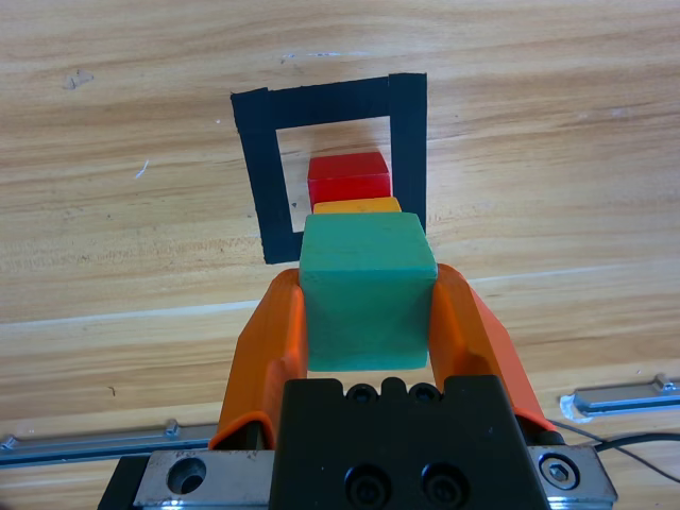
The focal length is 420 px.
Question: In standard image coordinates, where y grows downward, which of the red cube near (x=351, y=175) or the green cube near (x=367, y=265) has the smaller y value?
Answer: The red cube.

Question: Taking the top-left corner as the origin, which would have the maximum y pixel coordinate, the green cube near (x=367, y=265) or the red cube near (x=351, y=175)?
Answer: The green cube.

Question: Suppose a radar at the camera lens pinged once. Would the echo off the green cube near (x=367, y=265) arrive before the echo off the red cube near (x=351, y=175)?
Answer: Yes.

